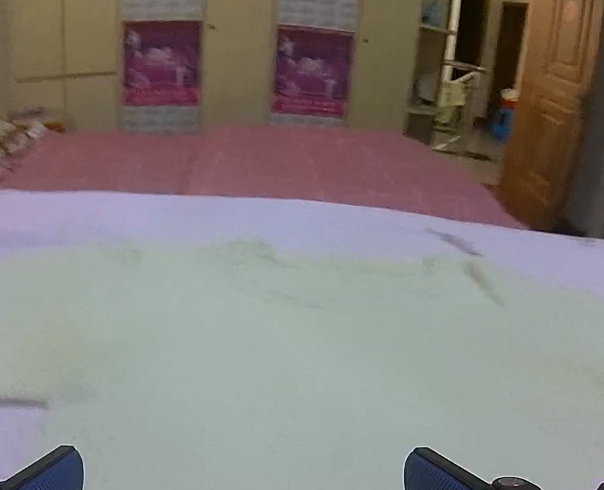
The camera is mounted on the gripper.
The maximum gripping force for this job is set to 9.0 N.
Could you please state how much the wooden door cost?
The price of the door cannot be determined from the photo.
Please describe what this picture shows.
The picture shows a pale green cloth spread over a light lavender surface in the foreground, with a pink-covered bed, cream cupboards bearing pink and purple panels, and an open wooden door behind it.
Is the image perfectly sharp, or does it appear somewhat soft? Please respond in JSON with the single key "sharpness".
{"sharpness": "somewhat soft"}
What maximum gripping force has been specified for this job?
9.0 N
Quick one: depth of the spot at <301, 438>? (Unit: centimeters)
21.7 centimetres
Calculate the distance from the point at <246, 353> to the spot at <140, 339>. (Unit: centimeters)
6.2 centimetres
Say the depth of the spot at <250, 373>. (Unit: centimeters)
25.4 centimetres
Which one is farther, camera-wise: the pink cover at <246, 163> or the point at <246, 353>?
the pink cover
